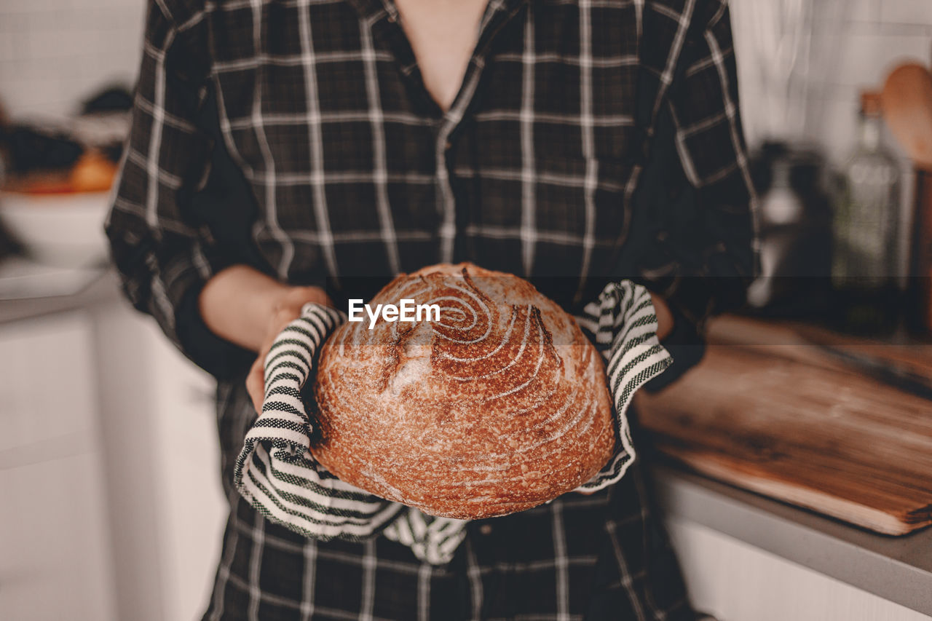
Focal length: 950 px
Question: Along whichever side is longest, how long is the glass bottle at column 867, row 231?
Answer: 31 cm

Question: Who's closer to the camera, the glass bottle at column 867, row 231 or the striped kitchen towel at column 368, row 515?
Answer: The striped kitchen towel

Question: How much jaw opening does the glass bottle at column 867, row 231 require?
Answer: 8 cm

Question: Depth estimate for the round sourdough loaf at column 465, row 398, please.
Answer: 64 cm

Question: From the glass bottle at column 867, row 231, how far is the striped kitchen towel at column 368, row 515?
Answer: 84 cm

